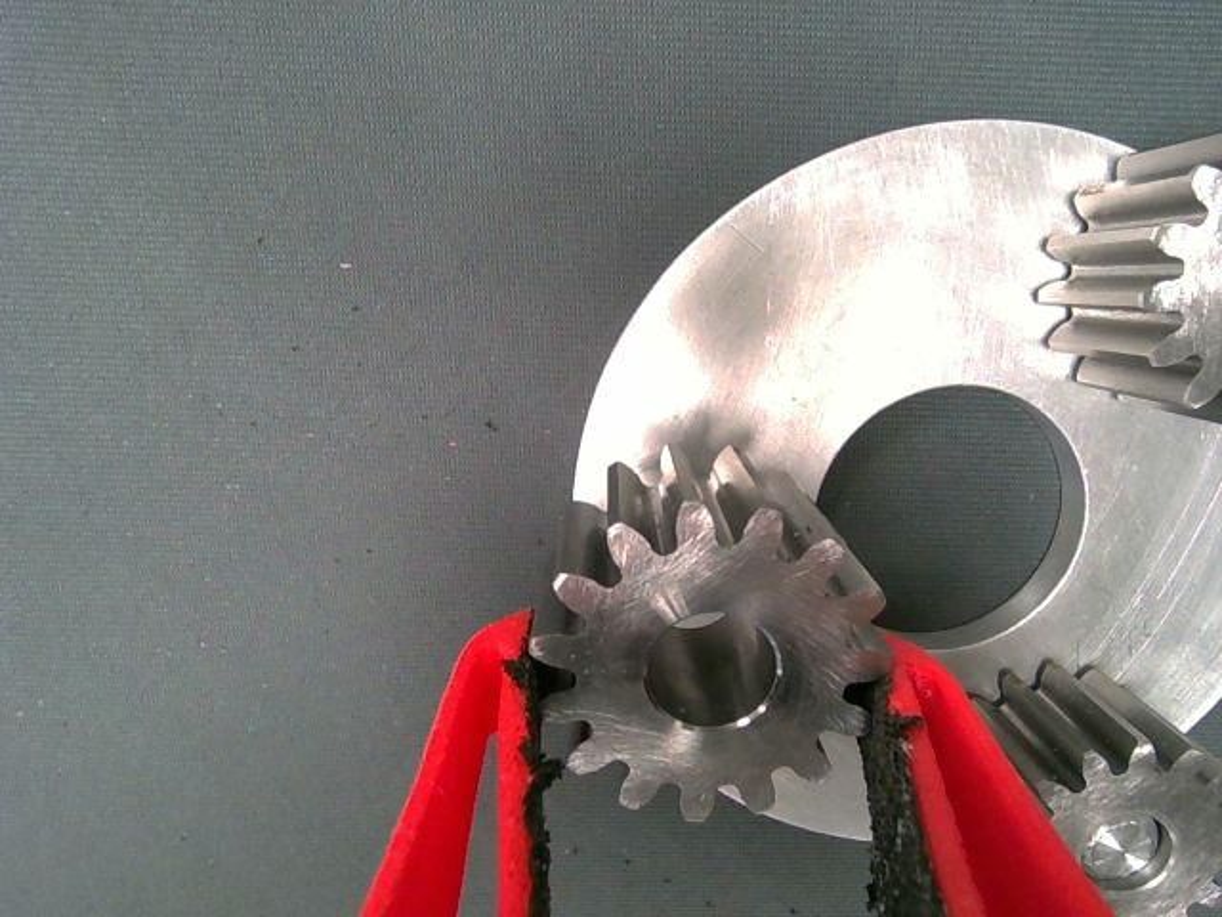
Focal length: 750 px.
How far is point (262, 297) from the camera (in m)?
0.128
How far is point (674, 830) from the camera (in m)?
0.158
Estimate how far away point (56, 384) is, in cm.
13.0
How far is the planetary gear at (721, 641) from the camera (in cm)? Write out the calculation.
Actual size ≈ 3.6 cm
Edges: (555, 589), (854, 683)
Size in the image = √((854 - 555)² + (683 - 589)²) = 313 px
Depth = focal length · actual size / size in the image = 750 · 3.6 / 313 = 8.6 cm
